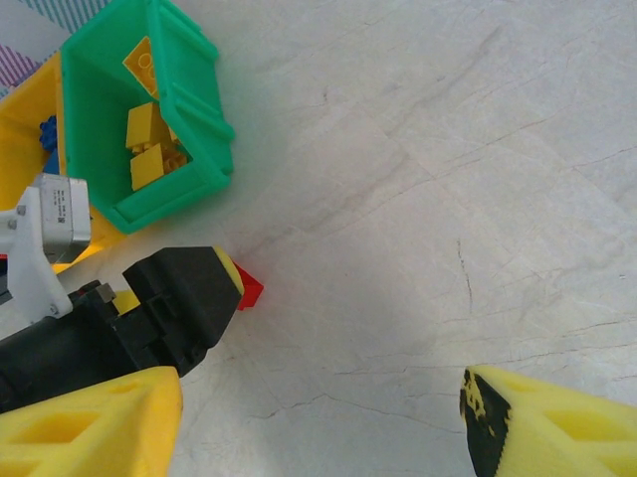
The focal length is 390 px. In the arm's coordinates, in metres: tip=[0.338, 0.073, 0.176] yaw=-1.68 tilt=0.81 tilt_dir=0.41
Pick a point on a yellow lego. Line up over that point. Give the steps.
Yellow lego: pixel (146, 131)
Where the gripper would land: (444, 349)
Error right in the picture ~ -0.235 m
Error up in the picture ~ 0.185 m
Picture right, in the arm's axes = (cos(yaw), sin(yaw)) = (cos(-1.68), sin(-1.68)) = (-0.109, -0.994)
Picture up, in the arm's axes = (-sin(yaw), cos(yaw)) = (0.994, -0.109)
Move = error right * picture right + error up * picture up = -0.235 * (-0.109, -0.994) + 0.185 * (0.994, -0.109) = (0.210, 0.213) m
New position = tip + move = (0.338, 0.073) + (0.210, 0.213) = (0.548, 0.286) m
Distance to move = sqrt(0.210**2 + 0.213**2) = 0.299 m
Lined up before the move (within 0.02 m)? 0.299 >= 0.02, so no
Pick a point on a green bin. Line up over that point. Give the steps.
Green bin: pixel (101, 89)
Where the gripper would land: (444, 349)
Error right in the picture ~ -0.288 m
Error up in the picture ~ 0.236 m
Picture right, in the arm's axes = (cos(yaw), sin(yaw)) = (cos(-1.68), sin(-1.68)) = (-0.109, -0.994)
Picture up, in the arm's axes = (-sin(yaw), cos(yaw)) = (0.994, -0.109)
Move = error right * picture right + error up * picture up = -0.288 * (-0.109, -0.994) + 0.236 * (0.994, -0.109) = (0.266, 0.261) m
New position = tip + move = (0.338, 0.073) + (0.266, 0.261) = (0.604, 0.334) m
Distance to move = sqrt(0.266**2 + 0.261**2) = 0.373 m
Lined up before the move (within 0.02 m)? 0.373 >= 0.02, so no
